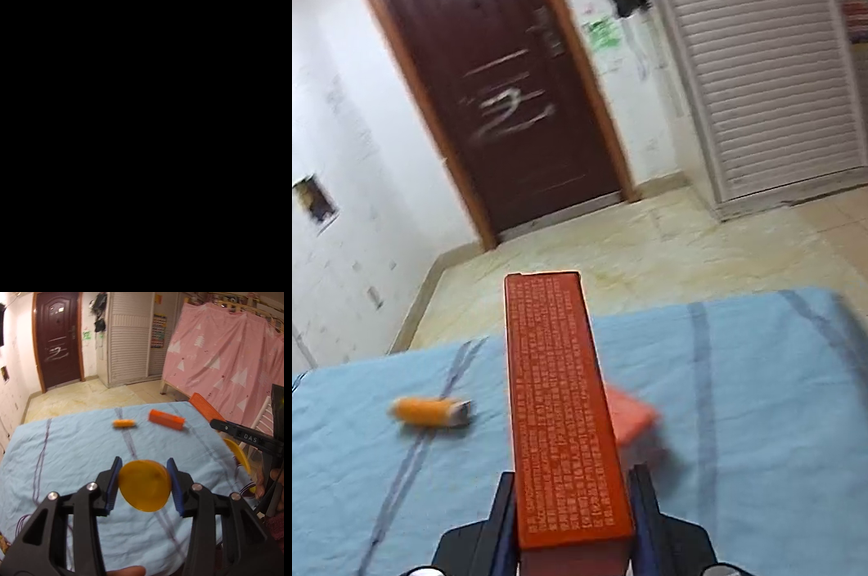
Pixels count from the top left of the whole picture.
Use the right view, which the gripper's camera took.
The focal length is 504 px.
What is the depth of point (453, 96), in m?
2.257
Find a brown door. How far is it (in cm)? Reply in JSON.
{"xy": [488, 76], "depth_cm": 221.3}
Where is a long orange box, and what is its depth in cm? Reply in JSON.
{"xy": [562, 411], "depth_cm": 12.3}
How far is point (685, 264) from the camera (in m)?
1.887
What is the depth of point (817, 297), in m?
0.267
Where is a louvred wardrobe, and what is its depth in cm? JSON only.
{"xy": [767, 11], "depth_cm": 150.1}
